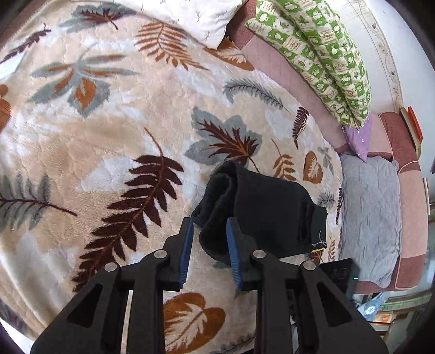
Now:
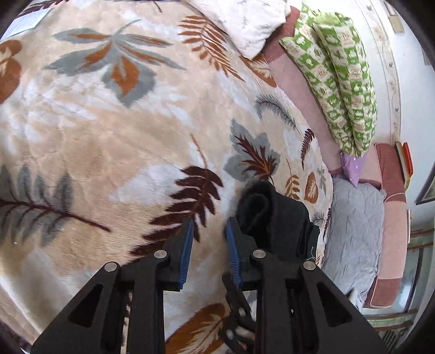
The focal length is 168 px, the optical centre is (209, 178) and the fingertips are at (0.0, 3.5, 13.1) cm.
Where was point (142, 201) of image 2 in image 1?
[101, 189]
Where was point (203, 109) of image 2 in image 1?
[158, 104]
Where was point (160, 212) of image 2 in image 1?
[116, 198]
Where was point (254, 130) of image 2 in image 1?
[224, 114]
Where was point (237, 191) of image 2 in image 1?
[204, 175]
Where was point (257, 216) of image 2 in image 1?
[221, 197]
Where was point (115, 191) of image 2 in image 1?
[79, 183]
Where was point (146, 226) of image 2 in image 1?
[105, 210]
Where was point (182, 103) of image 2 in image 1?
[134, 103]
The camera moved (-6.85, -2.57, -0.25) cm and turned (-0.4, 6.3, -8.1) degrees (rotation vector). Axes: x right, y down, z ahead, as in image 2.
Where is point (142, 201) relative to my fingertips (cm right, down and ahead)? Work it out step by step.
In image 1: (101, 189)
Lens distortion: too large to triangulate
Depth by eye ≈ 13.3 cm
Right of the camera ≈ -5.6 cm
Down from the camera ≈ 1.9 cm
Offset = (right, down, depth) − fingertips = (-5.6, 1.9, 13.3) − (0.0, 3.5, 13.1) = (-5.6, -1.6, 0.2) cm
Between the fingers? no
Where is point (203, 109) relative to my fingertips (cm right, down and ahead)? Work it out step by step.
In image 1: (158, 104)
Lens distortion: too large to triangulate
Depth by eye ≈ 19.6 cm
Right of the camera ≈ -0.7 cm
Down from the camera ≈ -8.6 cm
Offset = (right, down, depth) − fingertips = (-0.7, -8.6, 19.6) − (0.0, 3.5, 13.1) = (-0.7, -12.1, 6.5) cm
Between the fingers? no
